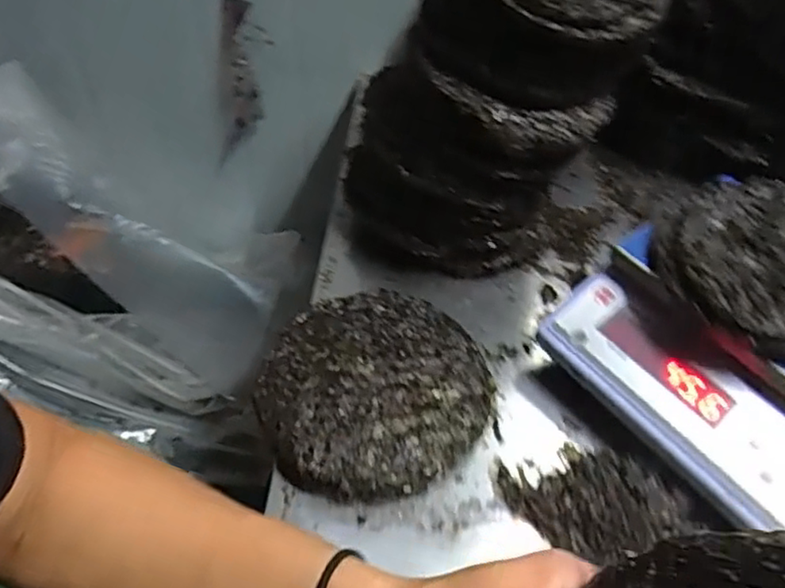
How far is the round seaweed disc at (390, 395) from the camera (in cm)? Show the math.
Edge pixels: (252, 392), (497, 392)
True size: about 22.1 cm
Size in the image = 497 - 252 = 245 px
Focal length: about 630 px
Depth = focal length * true size / size in the image = 630 * 22.1 / 245 = 56.8 cm
